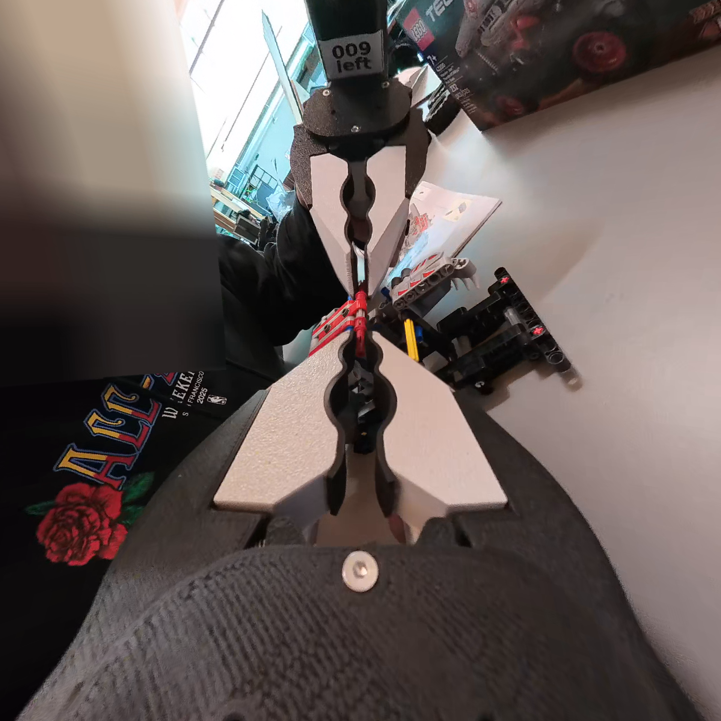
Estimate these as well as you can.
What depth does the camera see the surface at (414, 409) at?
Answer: 0.087 m
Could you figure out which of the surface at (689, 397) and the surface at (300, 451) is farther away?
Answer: the surface at (689, 397)
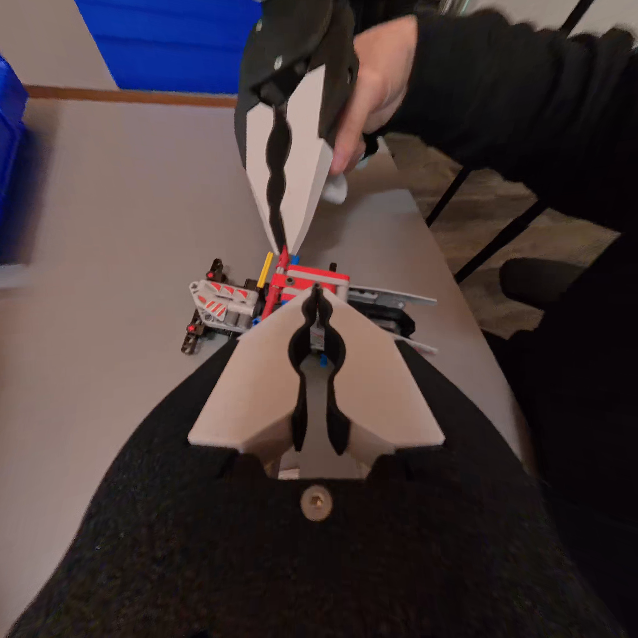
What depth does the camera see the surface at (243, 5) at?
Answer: 0.291 m
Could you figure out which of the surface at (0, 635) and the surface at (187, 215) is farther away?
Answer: the surface at (187, 215)
